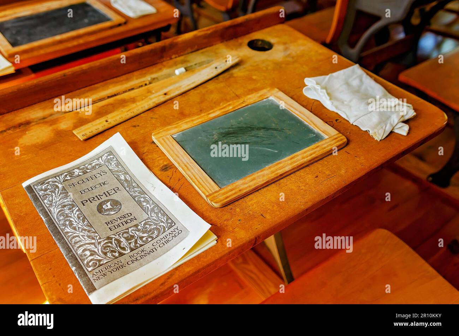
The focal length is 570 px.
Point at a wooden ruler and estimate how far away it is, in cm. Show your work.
Location: (157, 96)
Edge pixels: (76, 135), (237, 56)
Apparent size = √((237 − 76)² + (135 − 56)²) = 179 px
True size ≈ 23.3 cm
Depth = focal length × true size / apparent size = 570 × 23.3 / 179 = 74.2 cm
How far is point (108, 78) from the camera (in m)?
0.776
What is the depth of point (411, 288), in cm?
68.1
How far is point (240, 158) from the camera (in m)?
0.649
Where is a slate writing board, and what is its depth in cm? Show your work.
Location: (252, 132)
Edge pixels: (187, 153), (315, 129)
Apparent size = √((315 − 187)² + (153 − 129)²) = 130 px
True size ≈ 15.3 cm
Depth = focal length × true size / apparent size = 570 × 15.3 / 130 = 67.1 cm
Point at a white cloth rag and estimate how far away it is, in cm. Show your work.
Location: (361, 102)
Edge pixels: (305, 78), (408, 127)
Apparent size = √((408 − 305)² + (127 − 78)²) = 114 px
True size ≈ 14.4 cm
Depth = focal length × true size / apparent size = 570 × 14.4 / 114 = 72.0 cm
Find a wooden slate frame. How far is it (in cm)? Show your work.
Location: (259, 175)
Edge pixels: (172, 161), (342, 135)
Apparent size = √((342 − 172)² + (161 − 135)²) = 172 px
True size ≈ 19.3 cm
Depth = focal length × true size / apparent size = 570 × 19.3 / 172 = 64.0 cm
